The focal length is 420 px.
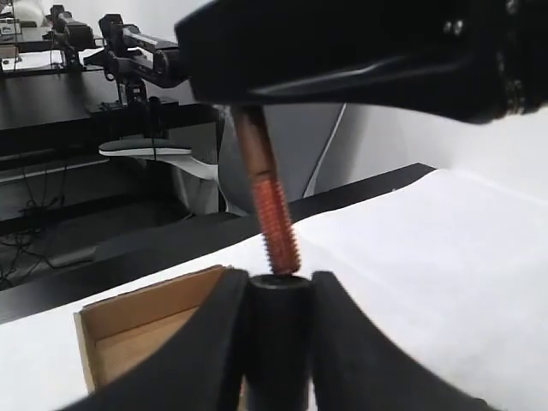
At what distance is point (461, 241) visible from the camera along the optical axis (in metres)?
0.581

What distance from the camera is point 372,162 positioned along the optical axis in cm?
99.8

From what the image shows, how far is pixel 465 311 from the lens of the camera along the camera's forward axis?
17.89 inches

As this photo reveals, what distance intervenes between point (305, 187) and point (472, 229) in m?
0.408

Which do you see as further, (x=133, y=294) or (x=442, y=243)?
(x=442, y=243)

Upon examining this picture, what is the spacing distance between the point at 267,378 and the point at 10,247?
2215mm

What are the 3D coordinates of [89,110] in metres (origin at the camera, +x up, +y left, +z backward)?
(0.226, 0.549, -1.262)

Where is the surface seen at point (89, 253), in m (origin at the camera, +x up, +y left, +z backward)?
(-0.298, 0.827, -1.900)

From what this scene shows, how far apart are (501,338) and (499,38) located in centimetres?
41.8

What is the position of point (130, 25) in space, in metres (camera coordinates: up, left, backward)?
(0.471, 0.419, -1.238)

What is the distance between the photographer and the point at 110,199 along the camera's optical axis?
2.245 metres

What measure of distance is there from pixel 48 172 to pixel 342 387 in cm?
299.0

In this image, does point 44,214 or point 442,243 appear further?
point 44,214

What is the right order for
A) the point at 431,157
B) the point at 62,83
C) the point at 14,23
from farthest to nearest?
1. the point at 14,23
2. the point at 62,83
3. the point at 431,157

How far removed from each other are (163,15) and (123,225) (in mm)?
1034

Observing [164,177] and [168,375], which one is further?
[164,177]

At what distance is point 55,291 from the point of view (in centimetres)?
48.9

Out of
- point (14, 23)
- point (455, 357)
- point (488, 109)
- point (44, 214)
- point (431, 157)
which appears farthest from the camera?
point (14, 23)

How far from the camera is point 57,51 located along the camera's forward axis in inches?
78.61

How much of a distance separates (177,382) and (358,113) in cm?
96.9

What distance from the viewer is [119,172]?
2.630 metres

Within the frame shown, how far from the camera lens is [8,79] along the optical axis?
1.793m

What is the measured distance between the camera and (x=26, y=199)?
235.6 cm
